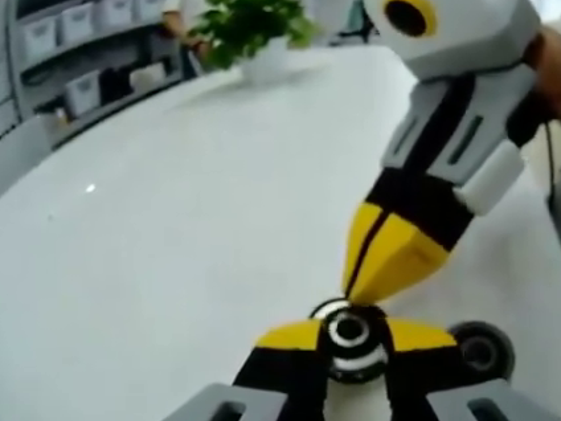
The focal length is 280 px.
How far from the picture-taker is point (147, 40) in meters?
2.23

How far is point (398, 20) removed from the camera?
0.10 m

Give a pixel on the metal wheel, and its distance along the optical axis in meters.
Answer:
(351, 330), 0.122 meters

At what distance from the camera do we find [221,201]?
0.901ft

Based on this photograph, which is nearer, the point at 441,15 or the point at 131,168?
the point at 441,15

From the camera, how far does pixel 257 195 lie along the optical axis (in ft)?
0.89

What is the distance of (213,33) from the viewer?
0.62m

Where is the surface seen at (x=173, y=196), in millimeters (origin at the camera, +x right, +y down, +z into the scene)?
(-121, -13, 301)

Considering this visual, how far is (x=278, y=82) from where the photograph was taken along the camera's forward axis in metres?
0.72

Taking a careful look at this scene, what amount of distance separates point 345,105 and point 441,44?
0.39 m

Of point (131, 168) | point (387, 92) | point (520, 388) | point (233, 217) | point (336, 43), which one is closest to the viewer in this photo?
point (520, 388)

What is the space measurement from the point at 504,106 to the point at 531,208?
16.6cm

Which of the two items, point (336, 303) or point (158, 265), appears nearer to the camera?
point (336, 303)

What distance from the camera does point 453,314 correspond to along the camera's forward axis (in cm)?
13.2

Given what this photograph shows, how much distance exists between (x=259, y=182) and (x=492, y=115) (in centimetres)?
23.4

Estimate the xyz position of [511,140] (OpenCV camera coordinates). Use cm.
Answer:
(9.1, -2.7, 8.2)

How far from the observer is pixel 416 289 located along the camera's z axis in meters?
0.15

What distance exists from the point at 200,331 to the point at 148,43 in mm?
3011
